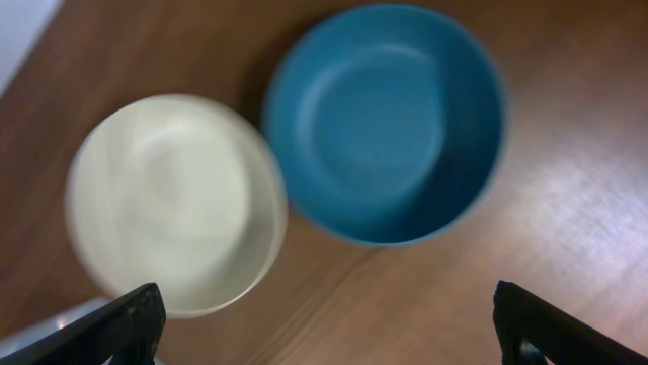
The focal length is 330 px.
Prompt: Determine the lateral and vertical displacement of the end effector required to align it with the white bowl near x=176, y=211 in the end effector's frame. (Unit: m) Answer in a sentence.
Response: It's 0.155 metres left and 0.103 metres down in the gripper's frame.

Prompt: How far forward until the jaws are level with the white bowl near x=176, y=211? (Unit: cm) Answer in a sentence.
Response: For the fingertips to be even with the white bowl near x=176, y=211, the arm must advance 23.1 centimetres.

